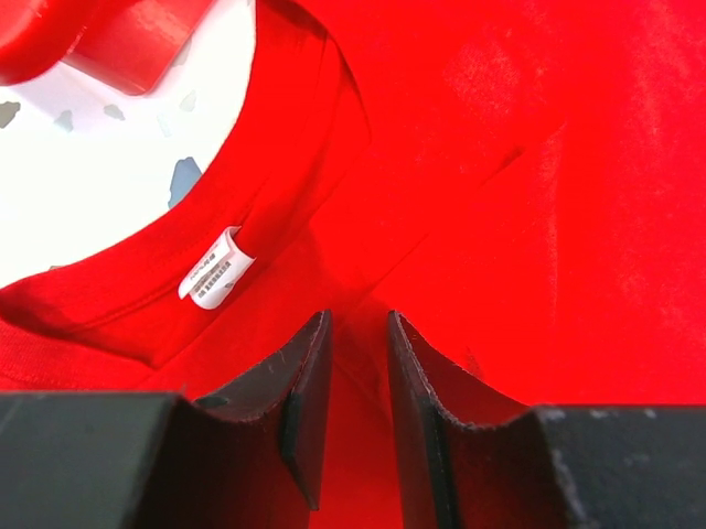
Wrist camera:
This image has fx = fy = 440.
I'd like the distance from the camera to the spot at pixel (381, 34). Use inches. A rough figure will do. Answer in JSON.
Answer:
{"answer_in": 6}
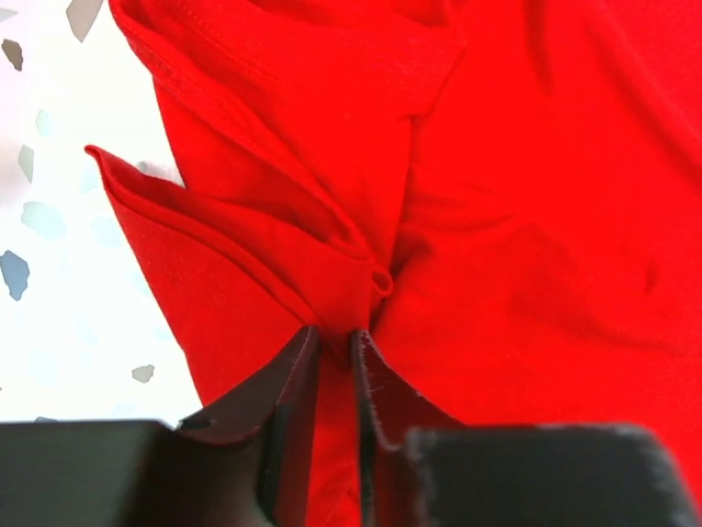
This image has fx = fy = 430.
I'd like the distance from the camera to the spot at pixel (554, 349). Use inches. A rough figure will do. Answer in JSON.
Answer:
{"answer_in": 7}
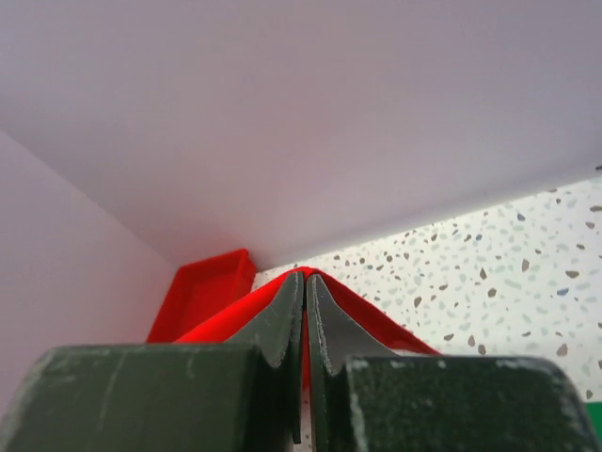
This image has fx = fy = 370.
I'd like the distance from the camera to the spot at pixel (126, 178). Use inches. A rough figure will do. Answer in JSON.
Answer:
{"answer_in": 36}
